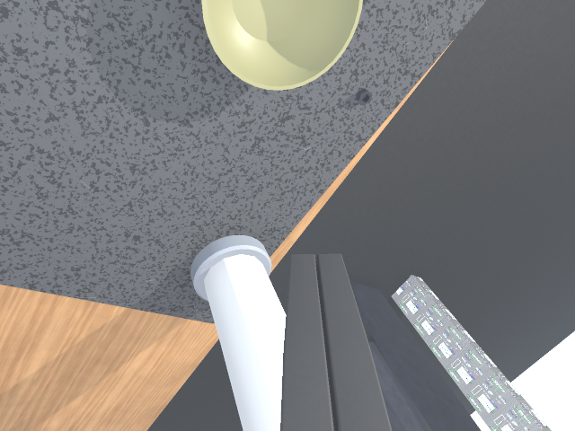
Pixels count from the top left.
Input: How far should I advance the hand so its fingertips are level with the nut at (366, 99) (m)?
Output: 0.287 m
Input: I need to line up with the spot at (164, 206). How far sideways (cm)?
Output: 11.8 cm left
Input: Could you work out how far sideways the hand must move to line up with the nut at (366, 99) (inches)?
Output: 3.0 in right
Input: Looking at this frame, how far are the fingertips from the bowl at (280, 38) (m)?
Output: 0.262 m
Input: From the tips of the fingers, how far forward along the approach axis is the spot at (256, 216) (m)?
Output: 0.245 m
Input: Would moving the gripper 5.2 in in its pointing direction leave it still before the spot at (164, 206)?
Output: yes
